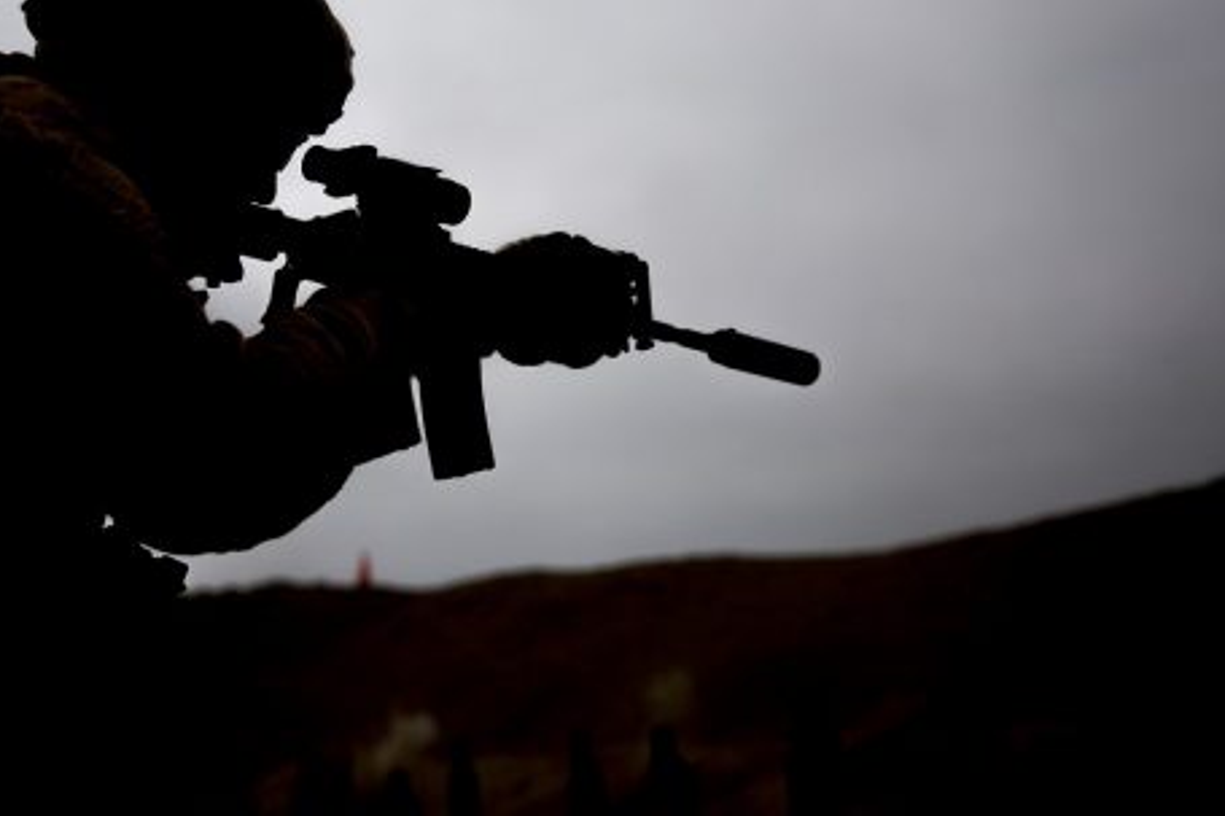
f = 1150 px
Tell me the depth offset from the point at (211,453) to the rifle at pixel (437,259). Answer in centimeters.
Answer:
31.8 centimeters
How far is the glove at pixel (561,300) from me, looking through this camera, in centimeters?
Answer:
111.5 centimeters
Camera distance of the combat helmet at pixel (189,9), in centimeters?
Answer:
87.8 centimeters
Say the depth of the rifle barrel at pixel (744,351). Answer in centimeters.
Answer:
125.9 centimeters
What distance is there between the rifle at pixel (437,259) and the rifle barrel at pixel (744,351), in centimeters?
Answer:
39.6 centimeters
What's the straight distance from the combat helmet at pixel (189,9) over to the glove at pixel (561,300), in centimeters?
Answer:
44.5 centimeters
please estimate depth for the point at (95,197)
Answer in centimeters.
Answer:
71.9 centimeters
